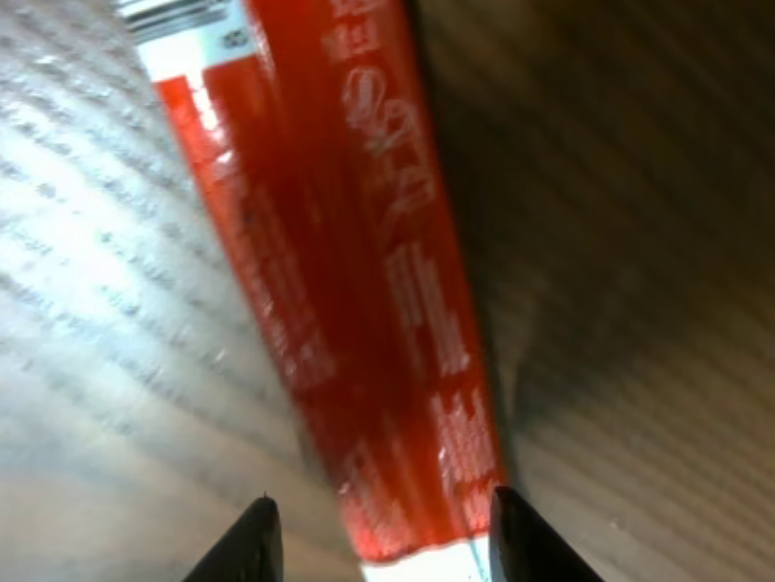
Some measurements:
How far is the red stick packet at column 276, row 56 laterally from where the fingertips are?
1.1 centimeters to the left.

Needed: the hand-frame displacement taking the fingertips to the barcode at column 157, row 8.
2.4 centimeters to the left, 7.4 centimeters up, 0.6 centimeters forward.

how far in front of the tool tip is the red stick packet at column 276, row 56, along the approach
0.5 centimeters.

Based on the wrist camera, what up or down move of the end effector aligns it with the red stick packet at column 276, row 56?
6.9 centimeters up.

